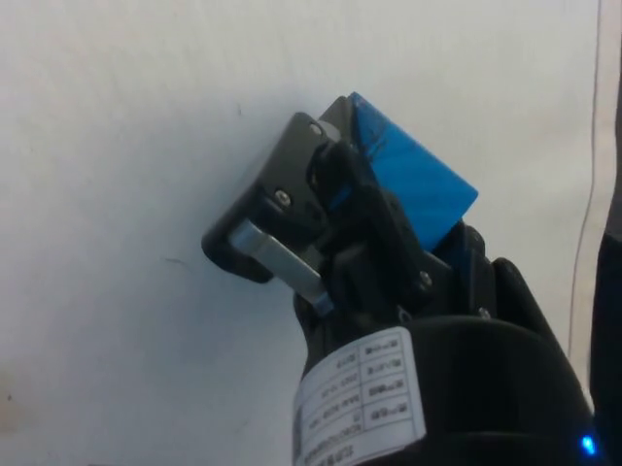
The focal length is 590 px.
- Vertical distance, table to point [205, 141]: 0.00 meters
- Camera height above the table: 0.29 meters
